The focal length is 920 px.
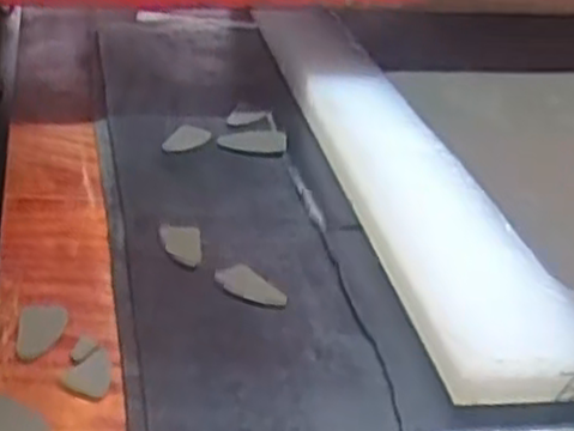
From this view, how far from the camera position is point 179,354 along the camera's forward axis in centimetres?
45.0

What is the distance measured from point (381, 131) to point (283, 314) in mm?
203

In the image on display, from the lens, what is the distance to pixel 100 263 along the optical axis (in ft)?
1.715

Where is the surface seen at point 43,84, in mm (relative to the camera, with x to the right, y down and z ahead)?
(-208, -112, 781)

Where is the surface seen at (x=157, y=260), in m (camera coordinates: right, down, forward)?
(-0.074, 0.026, 0.523)

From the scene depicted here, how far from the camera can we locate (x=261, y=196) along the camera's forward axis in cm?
60.7

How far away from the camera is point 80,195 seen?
59.9 cm

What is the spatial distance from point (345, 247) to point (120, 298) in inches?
5.67

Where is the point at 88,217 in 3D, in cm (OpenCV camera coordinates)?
(-12.5, 0.1, 57.2)

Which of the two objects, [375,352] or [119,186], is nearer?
[375,352]

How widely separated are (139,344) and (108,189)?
0.573 feet

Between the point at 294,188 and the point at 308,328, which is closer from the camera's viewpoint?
the point at 308,328

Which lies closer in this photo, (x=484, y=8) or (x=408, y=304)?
(x=408, y=304)

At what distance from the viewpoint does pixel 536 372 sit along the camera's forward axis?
1.418 ft

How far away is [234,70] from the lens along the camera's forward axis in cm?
80.5

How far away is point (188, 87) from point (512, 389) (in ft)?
1.420

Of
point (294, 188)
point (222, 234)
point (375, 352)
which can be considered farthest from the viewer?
point (294, 188)

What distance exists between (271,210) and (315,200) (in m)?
0.029

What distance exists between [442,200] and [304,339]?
0.143 metres

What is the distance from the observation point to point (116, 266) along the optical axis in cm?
51.8

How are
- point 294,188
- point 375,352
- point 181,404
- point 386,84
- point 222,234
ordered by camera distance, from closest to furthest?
point 181,404
point 375,352
point 222,234
point 294,188
point 386,84

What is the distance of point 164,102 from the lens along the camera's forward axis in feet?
2.547

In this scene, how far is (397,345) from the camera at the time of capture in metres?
0.472
